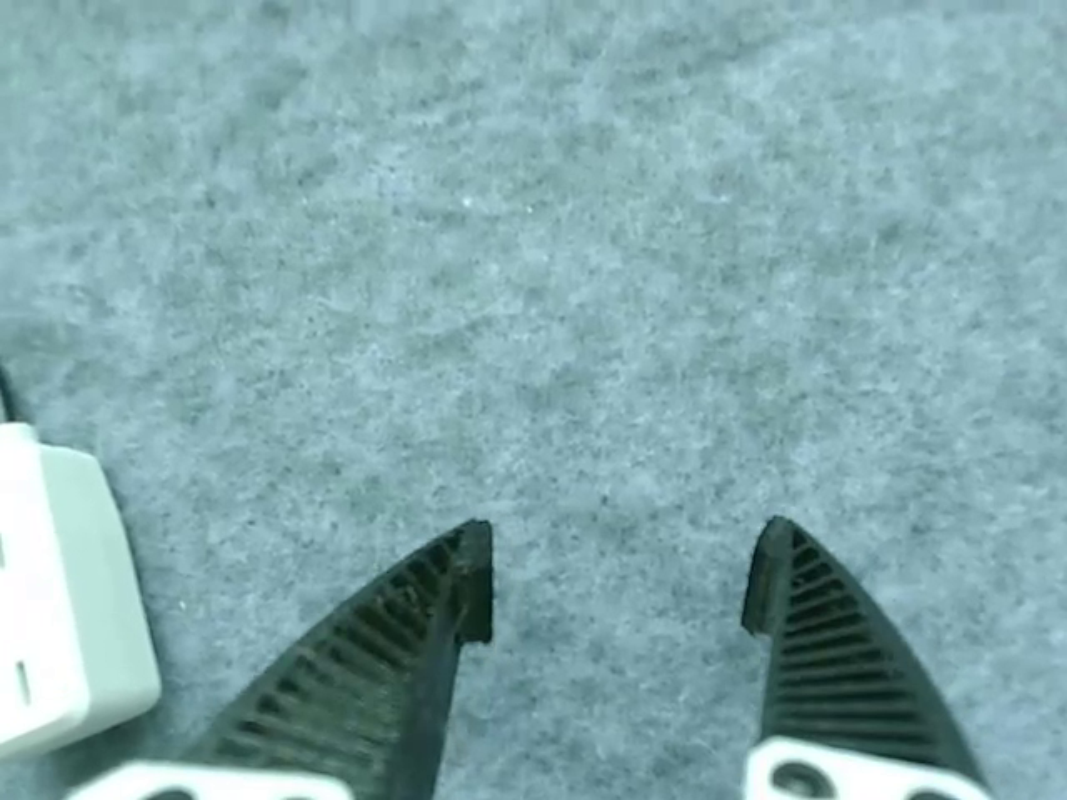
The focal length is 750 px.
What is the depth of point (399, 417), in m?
0.140
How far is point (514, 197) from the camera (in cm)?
14.4
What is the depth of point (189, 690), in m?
0.137
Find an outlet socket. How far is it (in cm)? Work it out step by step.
Pixel: (50, 585)
Edge pixels: (80, 452), (80, 737)
Span in the image = 737 - 452 = 285 px
Actual span ≈ 4.9 cm
Distance = focal length * actual span / span in the image = 750 * 4.9 / 285 = 12.9 cm
